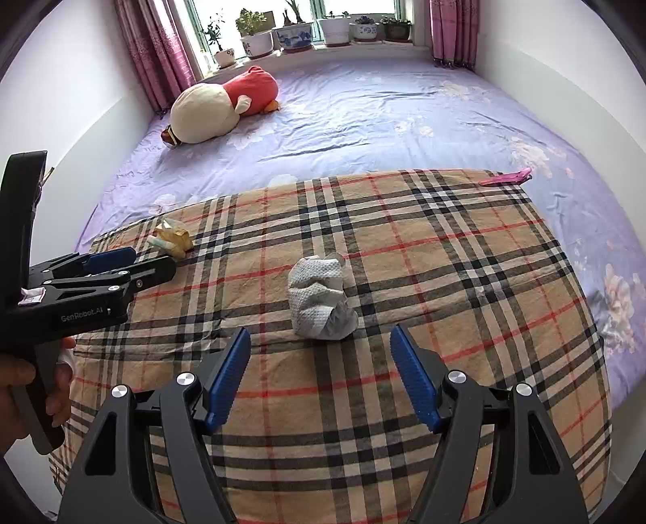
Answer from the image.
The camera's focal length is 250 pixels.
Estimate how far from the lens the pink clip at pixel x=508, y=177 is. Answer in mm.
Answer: Estimated at 205 millimetres.
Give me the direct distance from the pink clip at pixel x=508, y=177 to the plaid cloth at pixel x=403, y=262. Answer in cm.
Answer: Around 18.2 centimetres, point to point.
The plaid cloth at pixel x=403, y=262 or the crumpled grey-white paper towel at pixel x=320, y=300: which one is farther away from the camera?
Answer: The plaid cloth, it's more distant.
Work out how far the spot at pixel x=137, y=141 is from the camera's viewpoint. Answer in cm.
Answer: Depth: 98.6 centimetres.
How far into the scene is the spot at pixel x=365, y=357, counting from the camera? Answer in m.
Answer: Around 0.132 metres.
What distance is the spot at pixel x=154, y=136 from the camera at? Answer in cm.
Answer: The spot at pixel x=154, y=136 sits about 99.5 centimetres away.
